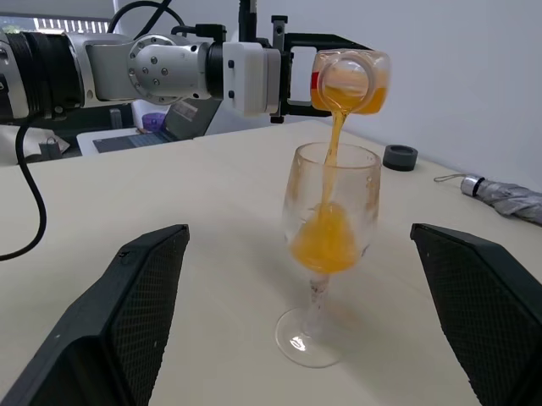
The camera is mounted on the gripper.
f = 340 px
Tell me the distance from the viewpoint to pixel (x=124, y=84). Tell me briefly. Pixel (x=124, y=84) is at a depth of 0.292 m.
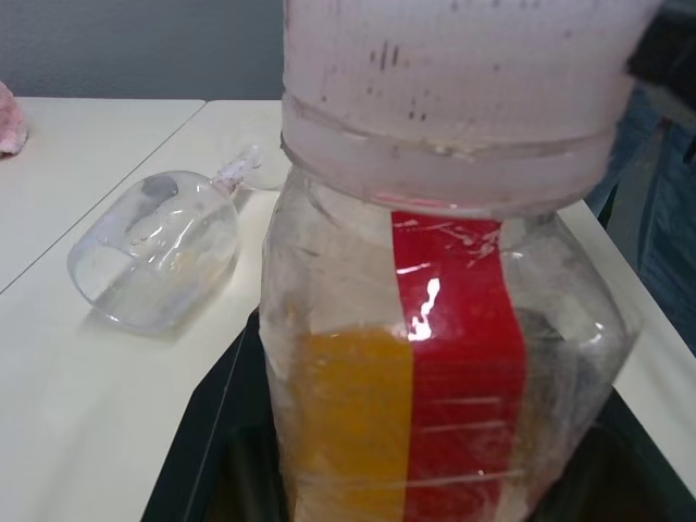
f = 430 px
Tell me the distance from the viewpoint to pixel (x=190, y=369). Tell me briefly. Pixel (x=190, y=369) is at a depth of 0.223 m.
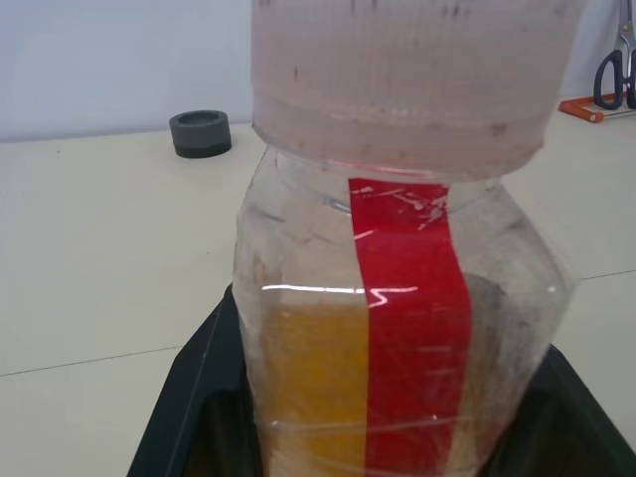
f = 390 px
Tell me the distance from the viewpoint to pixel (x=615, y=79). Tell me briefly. Pixel (x=615, y=79) is at a depth of 0.548 m.
